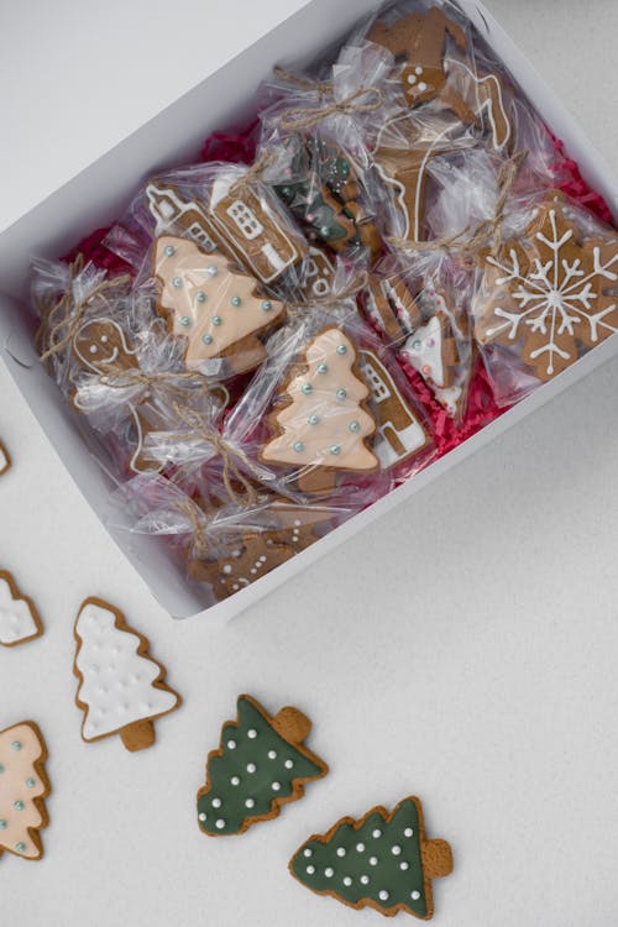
the gingerbread cookie at (x=324, y=415) camera depth (inches): 29.9
the green iced tree cookie at (x=256, y=769) width (inches): 2.2
the green iced tree cookie at (x=256, y=769) distance to camera (inches): 33.2
the gingerbread cookie at (x=324, y=415) grip opening (inches): 2.2
